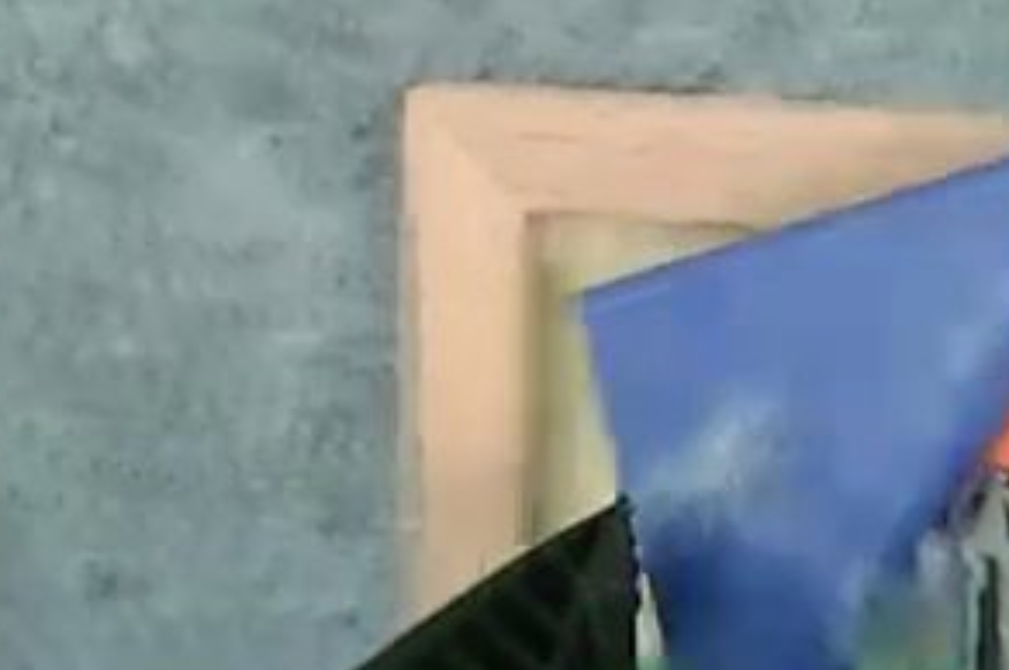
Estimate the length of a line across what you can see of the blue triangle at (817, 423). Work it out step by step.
Actual size: about 3.4 cm
Endpoints: (584, 298), (958, 499)
Apparent size = sqrt((958 - 584)^2 + (499 - 298)^2) = 425 px
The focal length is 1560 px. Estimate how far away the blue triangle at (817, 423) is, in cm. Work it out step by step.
Depth = focal length * actual size / apparent size = 1560 * 3.4 / 425 = 12.5 cm
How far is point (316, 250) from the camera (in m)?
0.137
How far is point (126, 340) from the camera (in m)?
0.141
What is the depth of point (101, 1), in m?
0.134
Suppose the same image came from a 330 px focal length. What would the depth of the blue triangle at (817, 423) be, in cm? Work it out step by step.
Depth = focal length * actual size / apparent size = 330 * 3.4 / 425 = 2.6 cm
